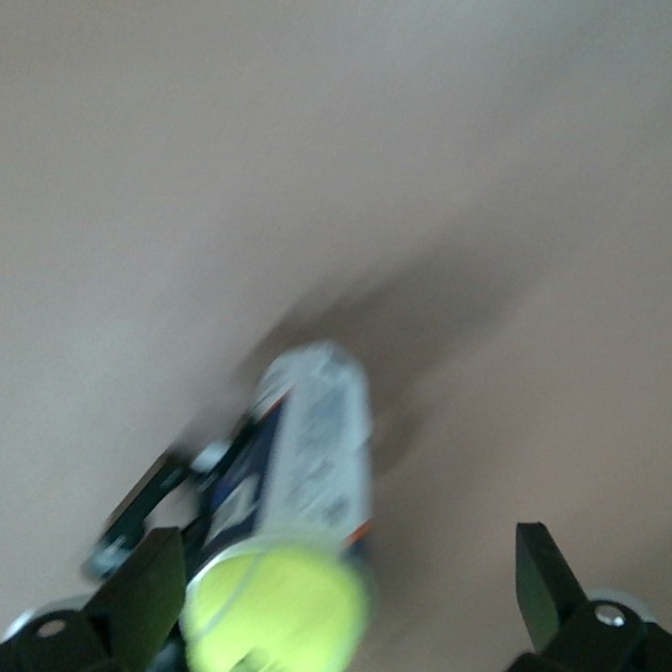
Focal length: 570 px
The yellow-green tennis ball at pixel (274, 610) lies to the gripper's left.
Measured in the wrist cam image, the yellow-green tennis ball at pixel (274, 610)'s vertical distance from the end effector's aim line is 60 millimeters down.
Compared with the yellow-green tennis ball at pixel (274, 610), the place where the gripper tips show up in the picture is higher.
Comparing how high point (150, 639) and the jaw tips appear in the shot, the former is lower.
